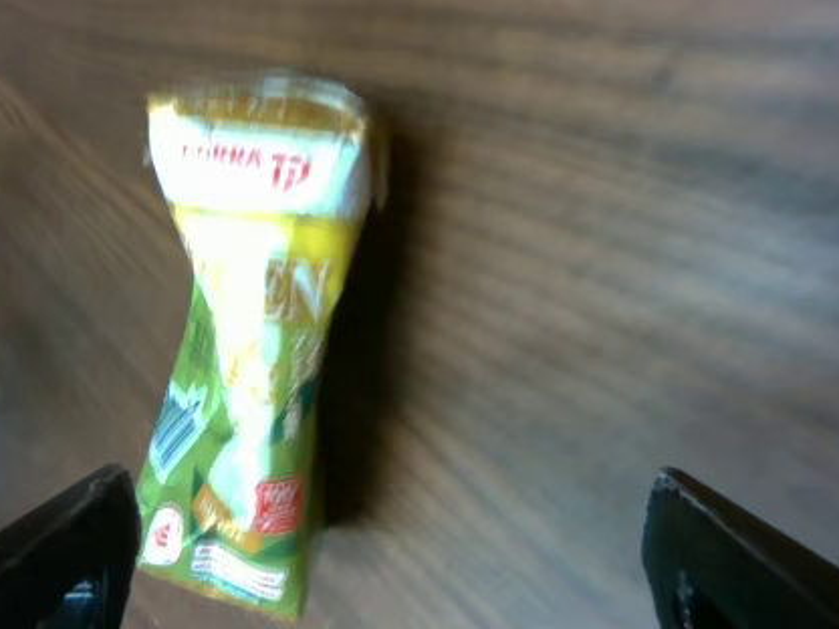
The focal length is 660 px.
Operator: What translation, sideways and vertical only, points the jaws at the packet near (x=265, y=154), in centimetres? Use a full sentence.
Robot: To point right at the packet near (x=265, y=154), I need to shift 2.6 centimeters to the left and 3.5 centimeters up.
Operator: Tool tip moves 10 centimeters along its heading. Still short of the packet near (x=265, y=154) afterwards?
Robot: no
